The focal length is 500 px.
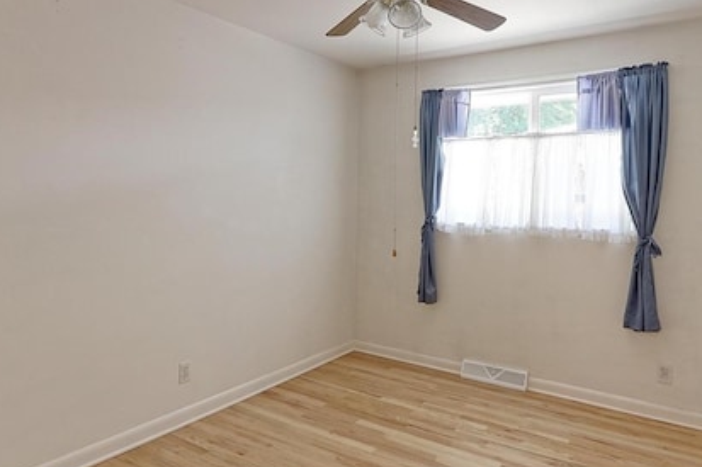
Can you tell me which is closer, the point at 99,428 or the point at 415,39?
the point at 99,428

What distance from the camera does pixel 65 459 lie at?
2707 millimetres

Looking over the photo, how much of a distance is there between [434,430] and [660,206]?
6.86 ft

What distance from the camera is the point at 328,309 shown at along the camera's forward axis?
4.52 metres

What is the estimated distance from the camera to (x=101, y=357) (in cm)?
285

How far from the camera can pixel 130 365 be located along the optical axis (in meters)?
2.99

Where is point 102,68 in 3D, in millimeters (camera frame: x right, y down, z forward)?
(-1354, -910, 2715)

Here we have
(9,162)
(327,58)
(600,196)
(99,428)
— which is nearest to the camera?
(9,162)

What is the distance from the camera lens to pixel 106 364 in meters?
2.87

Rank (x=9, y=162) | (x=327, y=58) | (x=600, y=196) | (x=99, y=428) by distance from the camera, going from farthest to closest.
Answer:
(x=327, y=58) → (x=600, y=196) → (x=99, y=428) → (x=9, y=162)

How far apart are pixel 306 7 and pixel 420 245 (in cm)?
222

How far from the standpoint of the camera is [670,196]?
10.5ft

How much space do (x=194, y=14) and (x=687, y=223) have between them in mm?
3473

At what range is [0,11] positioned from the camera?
90.9 inches

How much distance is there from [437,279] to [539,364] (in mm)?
1029

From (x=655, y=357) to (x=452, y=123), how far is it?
2.25 metres

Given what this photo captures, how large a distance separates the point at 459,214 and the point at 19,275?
3026 millimetres

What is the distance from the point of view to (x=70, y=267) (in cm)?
267

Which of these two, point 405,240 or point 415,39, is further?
point 405,240

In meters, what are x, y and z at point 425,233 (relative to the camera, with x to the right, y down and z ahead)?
(0.65, -0.01, 4.24)

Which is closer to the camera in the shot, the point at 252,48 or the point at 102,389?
the point at 102,389

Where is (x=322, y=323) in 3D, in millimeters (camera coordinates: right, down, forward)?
(-244, 777, 4448)

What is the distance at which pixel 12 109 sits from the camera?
2387mm
